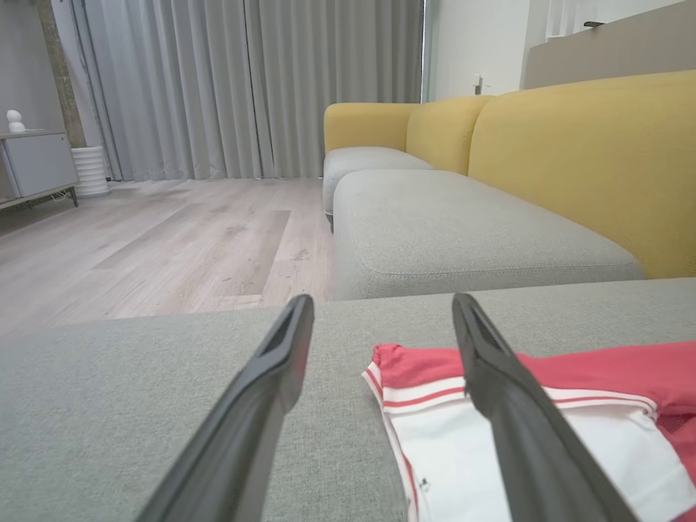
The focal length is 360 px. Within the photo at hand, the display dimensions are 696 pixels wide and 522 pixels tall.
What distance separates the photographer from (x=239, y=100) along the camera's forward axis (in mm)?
3308

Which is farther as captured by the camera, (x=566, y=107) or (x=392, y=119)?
(x=392, y=119)

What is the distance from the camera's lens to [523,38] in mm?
1590

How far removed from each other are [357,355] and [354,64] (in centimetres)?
349.3

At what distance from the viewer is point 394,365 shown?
23.1 cm

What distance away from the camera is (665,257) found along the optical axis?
59.8 centimetres

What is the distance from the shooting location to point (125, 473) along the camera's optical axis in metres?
0.200

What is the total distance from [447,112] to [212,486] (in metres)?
1.983

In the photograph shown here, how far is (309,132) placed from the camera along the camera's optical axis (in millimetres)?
3432

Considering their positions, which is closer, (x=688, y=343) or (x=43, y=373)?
(x=688, y=343)

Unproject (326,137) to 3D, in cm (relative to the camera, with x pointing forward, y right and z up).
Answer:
(272.8, -15.6, 93.1)

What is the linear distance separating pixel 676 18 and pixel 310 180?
286.1cm

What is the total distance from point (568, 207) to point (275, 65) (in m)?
3.083

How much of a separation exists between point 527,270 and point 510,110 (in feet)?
2.900

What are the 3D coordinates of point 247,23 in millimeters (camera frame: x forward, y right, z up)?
(3099, -842, 2006)

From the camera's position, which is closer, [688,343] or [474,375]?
[474,375]

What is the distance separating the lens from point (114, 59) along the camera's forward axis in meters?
3.147

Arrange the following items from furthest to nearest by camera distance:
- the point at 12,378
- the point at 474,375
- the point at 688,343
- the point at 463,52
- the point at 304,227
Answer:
the point at 463,52, the point at 304,227, the point at 12,378, the point at 688,343, the point at 474,375

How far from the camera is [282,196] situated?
2733mm

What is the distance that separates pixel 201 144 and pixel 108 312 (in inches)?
104.68

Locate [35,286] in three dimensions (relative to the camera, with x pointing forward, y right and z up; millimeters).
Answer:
(1350, -1141, -92)

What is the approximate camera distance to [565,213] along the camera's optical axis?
2.860ft

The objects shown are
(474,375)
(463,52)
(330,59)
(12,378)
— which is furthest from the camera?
(330,59)
